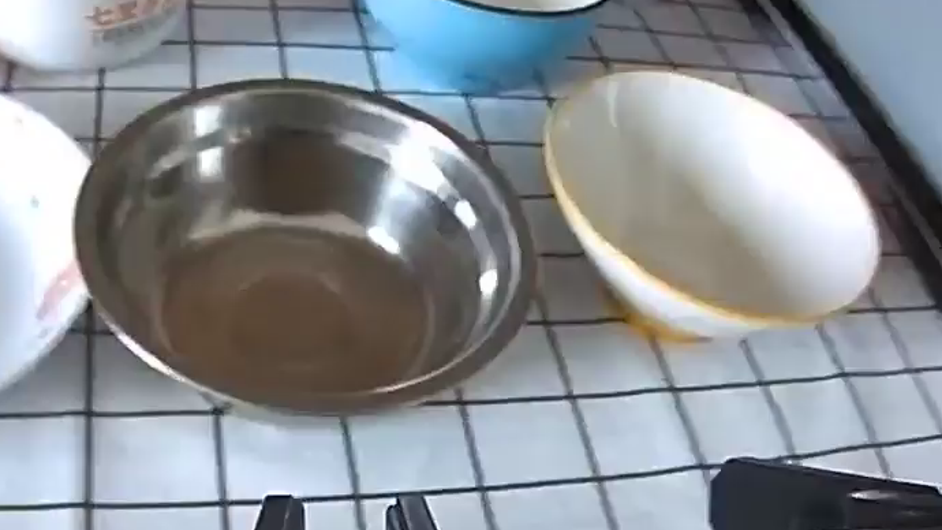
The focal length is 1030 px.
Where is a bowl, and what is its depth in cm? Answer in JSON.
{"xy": [291, 245], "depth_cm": 44.5}
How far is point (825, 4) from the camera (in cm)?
58.3
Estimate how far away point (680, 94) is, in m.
0.458
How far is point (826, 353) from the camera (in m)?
0.448
